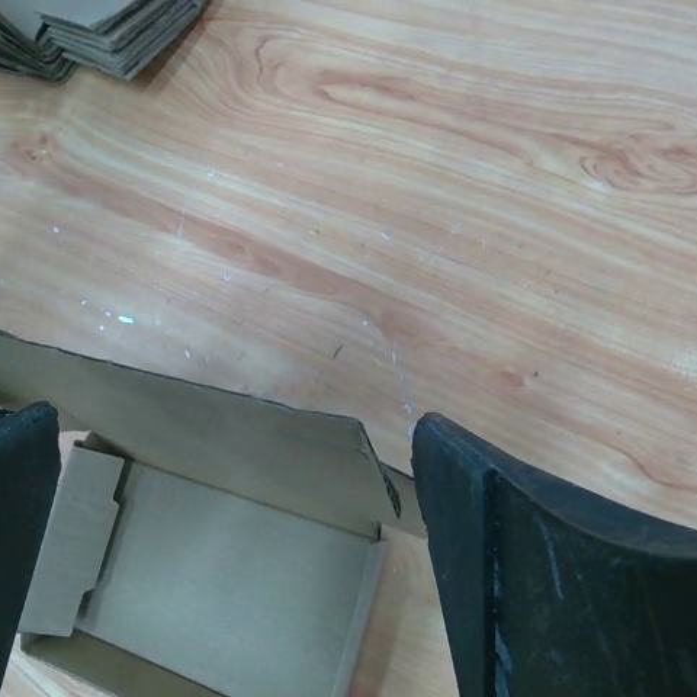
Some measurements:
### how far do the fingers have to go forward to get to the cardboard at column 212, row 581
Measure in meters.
about 0.008 meters

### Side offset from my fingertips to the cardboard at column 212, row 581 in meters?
left 0.014 meters

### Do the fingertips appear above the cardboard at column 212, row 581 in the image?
yes

